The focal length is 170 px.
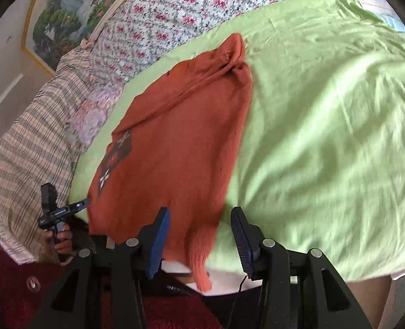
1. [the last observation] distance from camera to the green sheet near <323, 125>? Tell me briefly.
Estimated at 10.8 centimetres.
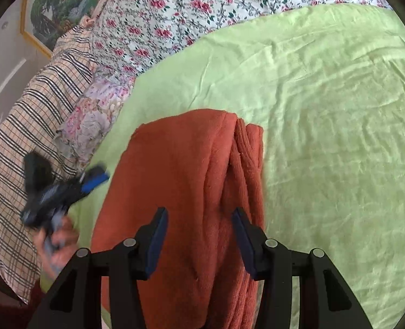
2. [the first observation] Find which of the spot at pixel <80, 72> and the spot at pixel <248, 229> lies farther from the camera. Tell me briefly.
The spot at pixel <80, 72> is the more distant one.
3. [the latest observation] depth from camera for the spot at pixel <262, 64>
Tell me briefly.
Roughly 22.6 centimetres.
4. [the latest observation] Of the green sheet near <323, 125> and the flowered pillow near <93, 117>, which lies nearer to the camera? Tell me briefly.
The green sheet is nearer.
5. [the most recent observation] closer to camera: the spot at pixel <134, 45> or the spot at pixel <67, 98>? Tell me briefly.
That's the spot at pixel <134, 45>.
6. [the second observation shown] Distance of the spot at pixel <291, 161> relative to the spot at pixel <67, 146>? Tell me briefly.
Looks like 74.1 centimetres.
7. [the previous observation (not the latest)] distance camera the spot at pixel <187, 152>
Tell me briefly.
It's roughly 20.5 centimetres from the lens.
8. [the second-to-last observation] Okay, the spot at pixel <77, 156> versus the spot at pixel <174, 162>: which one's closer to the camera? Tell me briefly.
That's the spot at pixel <174, 162>.
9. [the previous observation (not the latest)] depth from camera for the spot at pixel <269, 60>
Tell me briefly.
22.5 centimetres or so.
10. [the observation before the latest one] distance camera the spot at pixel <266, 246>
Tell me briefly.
The depth is 7.3 centimetres.
